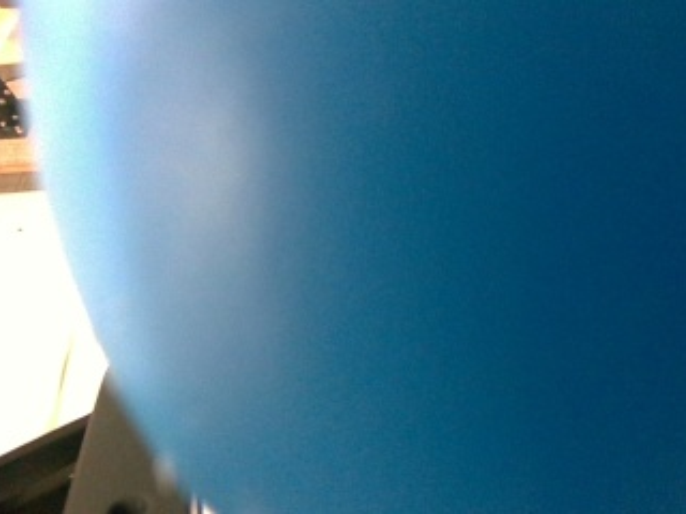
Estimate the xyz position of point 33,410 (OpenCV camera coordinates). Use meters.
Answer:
(-0.213, 0.106, 0.317)

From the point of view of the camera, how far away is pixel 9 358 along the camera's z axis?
0.326 metres

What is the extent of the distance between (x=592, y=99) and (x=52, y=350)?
0.399 meters

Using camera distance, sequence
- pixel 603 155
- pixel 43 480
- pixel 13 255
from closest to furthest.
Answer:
pixel 603 155 → pixel 43 480 → pixel 13 255

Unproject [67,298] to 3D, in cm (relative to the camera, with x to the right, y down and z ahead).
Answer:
(-22.8, 3.5, 38.2)

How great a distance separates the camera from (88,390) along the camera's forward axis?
1.144 ft

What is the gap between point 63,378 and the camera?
1.126ft

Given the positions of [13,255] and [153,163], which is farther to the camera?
[13,255]

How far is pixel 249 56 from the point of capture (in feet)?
0.149

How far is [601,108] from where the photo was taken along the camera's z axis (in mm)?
43

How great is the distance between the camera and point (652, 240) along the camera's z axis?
44 millimetres

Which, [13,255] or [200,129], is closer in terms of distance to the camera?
[200,129]

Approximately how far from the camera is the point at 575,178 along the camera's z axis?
44 millimetres

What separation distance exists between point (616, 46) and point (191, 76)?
0.131 feet

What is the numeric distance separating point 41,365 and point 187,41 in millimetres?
369

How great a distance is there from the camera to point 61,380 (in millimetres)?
341
